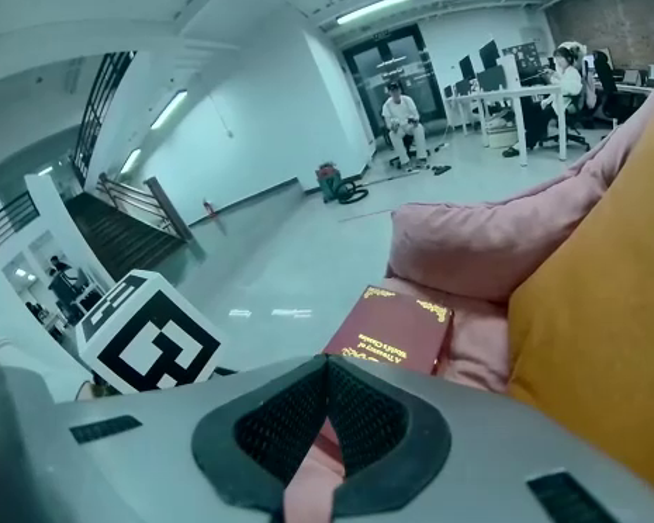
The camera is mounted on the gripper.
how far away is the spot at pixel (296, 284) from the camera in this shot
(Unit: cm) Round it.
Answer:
About 145 cm from the camera.
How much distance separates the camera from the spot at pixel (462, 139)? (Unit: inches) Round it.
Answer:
Roughly 110 in from the viewpoint.
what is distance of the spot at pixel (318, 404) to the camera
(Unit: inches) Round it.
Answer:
I'd estimate 4 in.
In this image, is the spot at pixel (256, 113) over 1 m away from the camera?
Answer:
Yes
